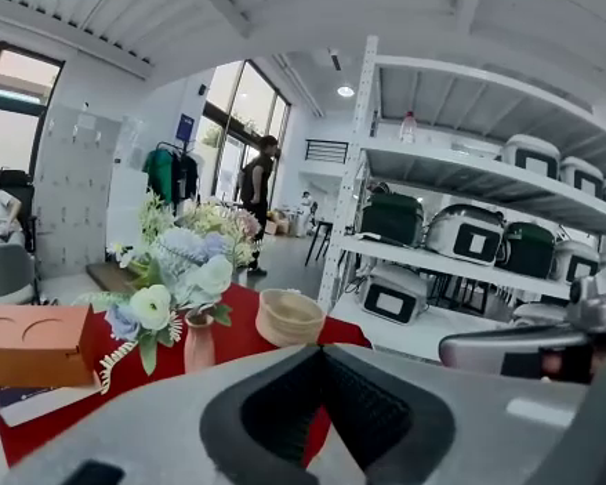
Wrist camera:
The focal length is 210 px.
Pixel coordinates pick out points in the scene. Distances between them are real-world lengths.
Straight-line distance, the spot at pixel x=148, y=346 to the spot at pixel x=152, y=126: 380 cm.
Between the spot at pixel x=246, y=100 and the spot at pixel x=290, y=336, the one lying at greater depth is the spot at pixel x=246, y=100.
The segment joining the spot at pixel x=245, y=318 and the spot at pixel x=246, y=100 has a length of 574 cm.
